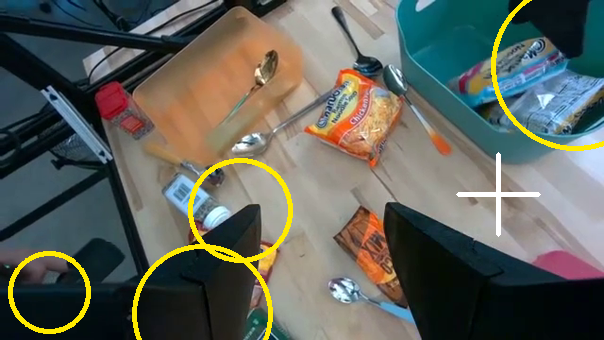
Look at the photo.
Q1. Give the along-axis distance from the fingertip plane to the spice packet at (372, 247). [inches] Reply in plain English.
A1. 9.4 in along the approach axis.

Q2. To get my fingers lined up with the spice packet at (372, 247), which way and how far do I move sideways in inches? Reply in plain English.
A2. Best guess: 3.2 in right.

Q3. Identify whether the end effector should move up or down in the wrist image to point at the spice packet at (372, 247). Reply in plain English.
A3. Move the hand down.

